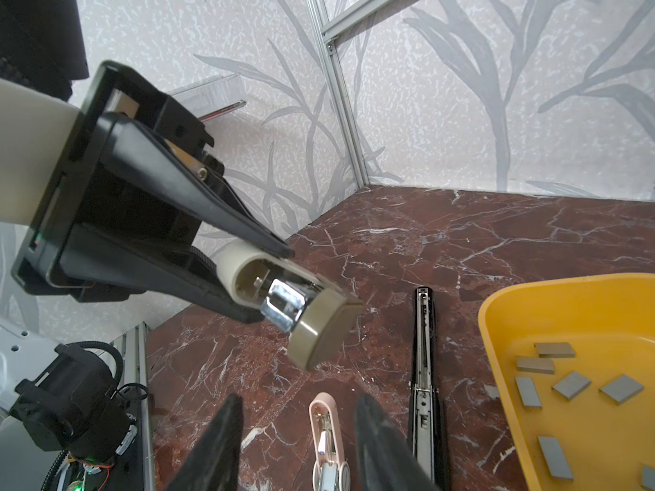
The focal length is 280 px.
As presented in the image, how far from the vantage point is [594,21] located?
423 mm

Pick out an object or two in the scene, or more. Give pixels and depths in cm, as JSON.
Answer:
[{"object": "tray", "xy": [593, 306], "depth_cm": 29.1}]

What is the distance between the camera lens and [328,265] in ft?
1.860

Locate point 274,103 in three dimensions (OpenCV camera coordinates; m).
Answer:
(-0.143, -0.349, 0.715)

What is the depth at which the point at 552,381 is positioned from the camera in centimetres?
28.2

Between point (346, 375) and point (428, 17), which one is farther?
point (428, 17)

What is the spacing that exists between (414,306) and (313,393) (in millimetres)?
164

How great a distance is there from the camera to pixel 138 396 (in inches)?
16.16

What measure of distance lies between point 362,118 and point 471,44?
318 millimetres

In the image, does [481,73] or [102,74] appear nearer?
[102,74]

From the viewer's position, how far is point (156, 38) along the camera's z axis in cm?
54.0

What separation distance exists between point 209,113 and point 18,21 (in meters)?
0.454

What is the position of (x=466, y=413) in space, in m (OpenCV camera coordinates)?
(0.130, 0.151, 0.282)

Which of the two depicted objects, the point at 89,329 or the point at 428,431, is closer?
the point at 428,431

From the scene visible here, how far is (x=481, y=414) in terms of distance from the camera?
27.8cm

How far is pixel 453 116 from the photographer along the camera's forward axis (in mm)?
620

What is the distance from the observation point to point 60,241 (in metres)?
0.098

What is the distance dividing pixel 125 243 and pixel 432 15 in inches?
26.26
